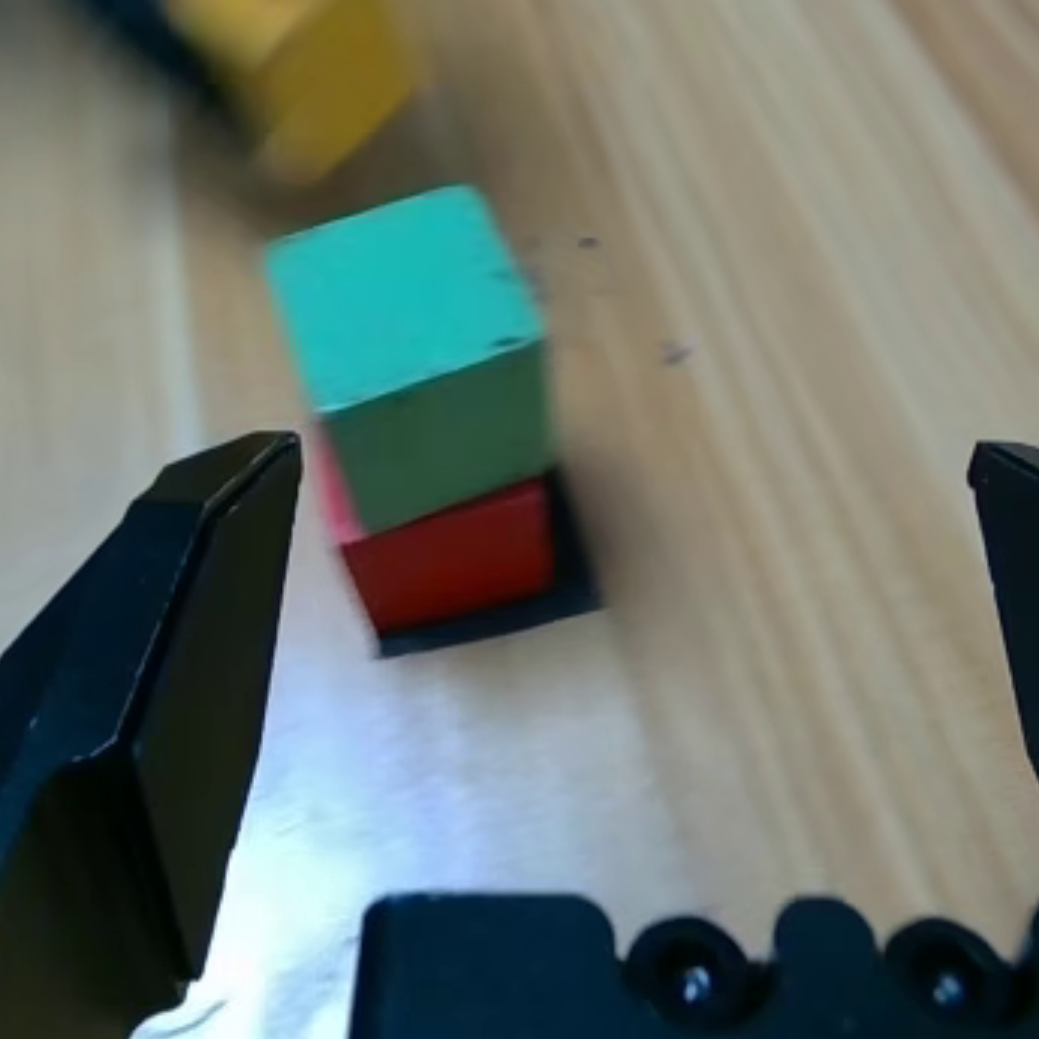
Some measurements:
Which way should the wrist camera pan, left or right, to bring the yellow block at [290, 16] to the middle of the image?
A. left
B. right
A.
Listing them left to right as the camera sees them, which should I name first, the yellow block at [290, 16] or the red block at [477, 555]?
A. the red block
B. the yellow block
B.
Does a band rising from the image's bottom edge touch the green block at [417, 338] before it touches the yellow block at [290, 16]?
A. yes
B. no
A.
